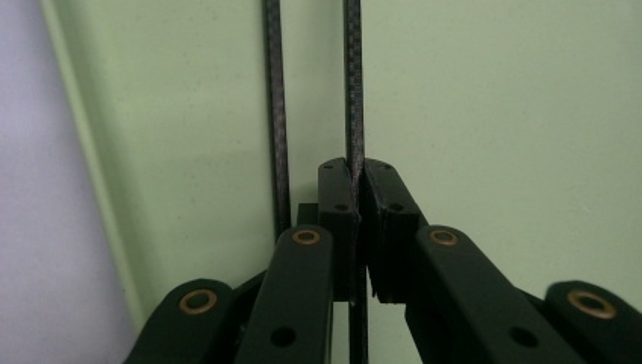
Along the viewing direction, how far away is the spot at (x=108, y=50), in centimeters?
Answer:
The depth is 9.4cm.
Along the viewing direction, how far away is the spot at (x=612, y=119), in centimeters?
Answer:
The depth is 19.6cm.
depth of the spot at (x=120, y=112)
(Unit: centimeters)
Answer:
Approximately 9.3cm.
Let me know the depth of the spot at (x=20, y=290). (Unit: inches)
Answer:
Its depth is about 3.3in.
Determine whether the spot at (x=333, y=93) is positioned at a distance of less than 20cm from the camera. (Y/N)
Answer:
Y
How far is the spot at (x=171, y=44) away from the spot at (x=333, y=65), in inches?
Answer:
Approximately 2.2in.
